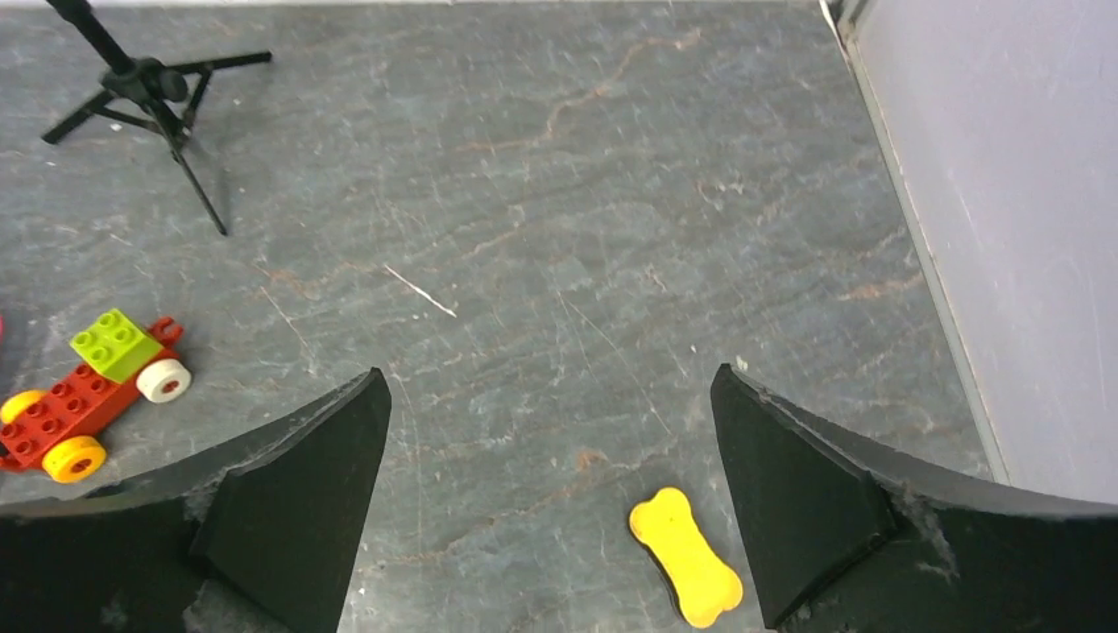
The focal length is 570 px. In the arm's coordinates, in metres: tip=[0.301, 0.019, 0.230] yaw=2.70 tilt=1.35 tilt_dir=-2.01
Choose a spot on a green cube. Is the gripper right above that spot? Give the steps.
Green cube: pixel (114, 346)
Going straight down, the gripper lands at: (550, 507)
Error right in the picture ≈ -0.262 m
Error up in the picture ≈ 0.084 m
Picture right, in the arm's axes = (cos(yaw), sin(yaw)) = (cos(2.70), sin(2.70)) = (-0.904, 0.427)
Picture up, in the arm's axes = (-sin(yaw), cos(yaw)) = (-0.427, -0.904)
Move = error right × picture right + error up × picture up = -0.262 × (-0.904, 0.427) + 0.084 × (-0.427, -0.904) = (0.201, -0.188) m
Target = tip + move = (0.301, 0.019) + (0.201, -0.188) = (0.502, -0.169) m
Distance to move = √(0.201² + (-0.188)²) = 0.275 m
Lined up (within 0.02 m)? 0.275 ≥ 0.02, so no
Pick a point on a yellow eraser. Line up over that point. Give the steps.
Yellow eraser: pixel (704, 580)
Going straight down, the gripper lands at: (550, 507)
Error right in the picture ≈ 0.085 m
Error up in the picture ≈ -0.042 m
Picture right, in the arm's axes = (cos(yaw), sin(yaw)) = (cos(2.70), sin(2.70)) = (-0.904, 0.427)
Picture up, in the arm's axes = (-sin(yaw), cos(yaw)) = (-0.427, -0.904)
Move = error right × picture right + error up × picture up = 0.085 × (-0.904, 0.427) + (-0.042) × (-0.427, -0.904) = (-0.059, 0.074) m
Target = tip + move = (0.301, 0.019) + (-0.059, 0.074) = (0.242, 0.093) m
Distance to move = √((-0.059)² + 0.074²) = 0.095 m
Lined up already (within 0.02 m)? 0.095 ≥ 0.02, so no
